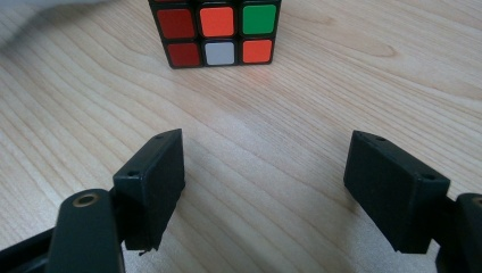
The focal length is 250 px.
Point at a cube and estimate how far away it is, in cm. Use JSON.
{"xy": [216, 31], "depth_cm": 11.5}
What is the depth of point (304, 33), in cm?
14.9
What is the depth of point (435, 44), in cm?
14.3
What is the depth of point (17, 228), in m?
0.10
